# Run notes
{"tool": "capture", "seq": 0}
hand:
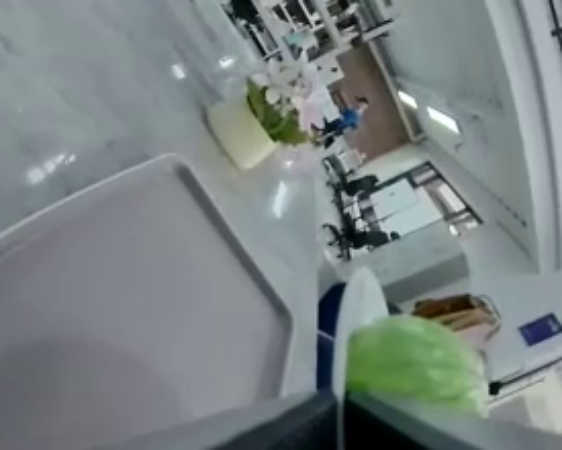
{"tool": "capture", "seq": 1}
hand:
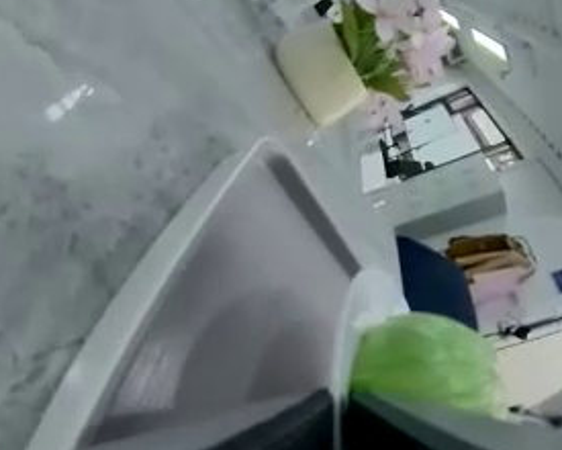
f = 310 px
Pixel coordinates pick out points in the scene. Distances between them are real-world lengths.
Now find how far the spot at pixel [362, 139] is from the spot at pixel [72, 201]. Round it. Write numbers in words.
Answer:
two feet
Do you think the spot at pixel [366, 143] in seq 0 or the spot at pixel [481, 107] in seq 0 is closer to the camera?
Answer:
the spot at pixel [481, 107] in seq 0
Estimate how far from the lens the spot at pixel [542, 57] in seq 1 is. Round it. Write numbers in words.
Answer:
eight feet
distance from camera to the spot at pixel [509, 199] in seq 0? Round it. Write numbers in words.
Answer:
eleven feet
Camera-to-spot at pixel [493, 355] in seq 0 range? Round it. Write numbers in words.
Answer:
nine feet
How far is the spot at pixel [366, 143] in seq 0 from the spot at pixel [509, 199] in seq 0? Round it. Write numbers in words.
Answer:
nine feet
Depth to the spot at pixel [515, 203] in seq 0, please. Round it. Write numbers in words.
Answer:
eleven feet
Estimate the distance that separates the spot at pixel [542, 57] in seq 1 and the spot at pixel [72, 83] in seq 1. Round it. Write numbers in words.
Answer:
fourteen feet
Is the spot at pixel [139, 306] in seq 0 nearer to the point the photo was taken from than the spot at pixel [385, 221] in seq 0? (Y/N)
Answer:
Y
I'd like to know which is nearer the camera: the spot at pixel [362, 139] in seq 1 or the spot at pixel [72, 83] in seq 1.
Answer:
the spot at pixel [72, 83] in seq 1
